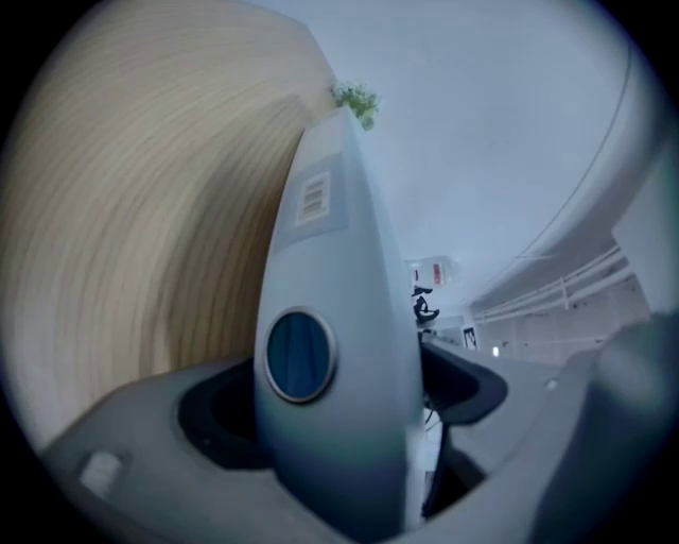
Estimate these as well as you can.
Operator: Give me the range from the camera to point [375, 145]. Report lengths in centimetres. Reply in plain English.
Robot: Somewhere near 53.2 cm.
